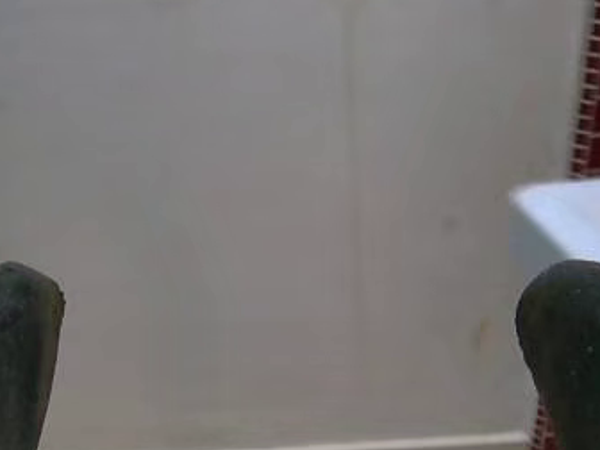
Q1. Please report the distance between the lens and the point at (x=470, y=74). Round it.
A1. Roughly 96 centimeters.

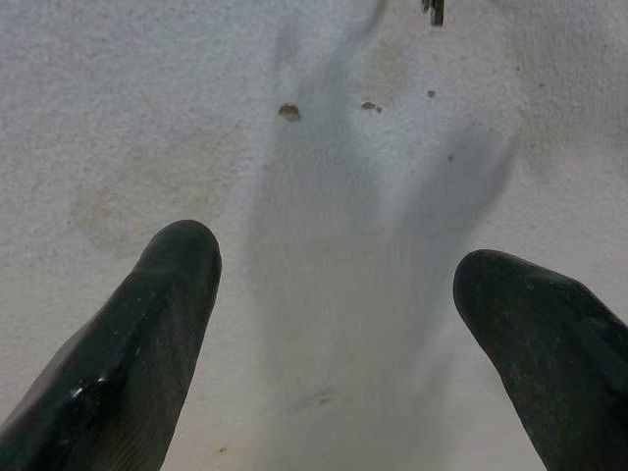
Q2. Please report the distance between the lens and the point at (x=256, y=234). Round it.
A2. Roughly 18 centimeters.

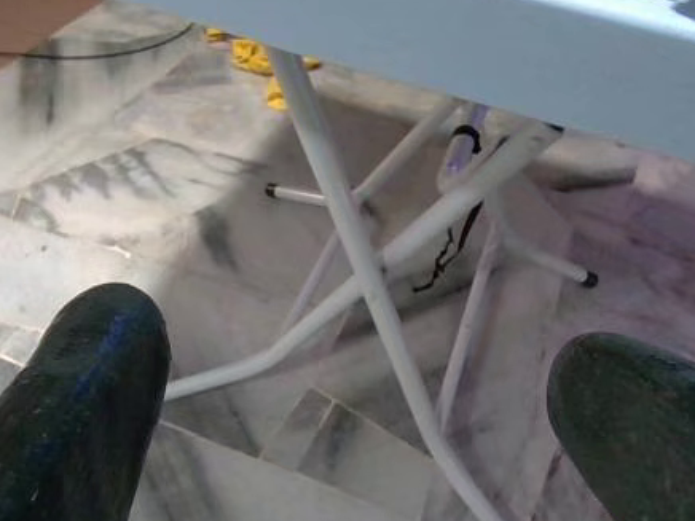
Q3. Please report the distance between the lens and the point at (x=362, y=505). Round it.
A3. Roughly 84 centimeters.

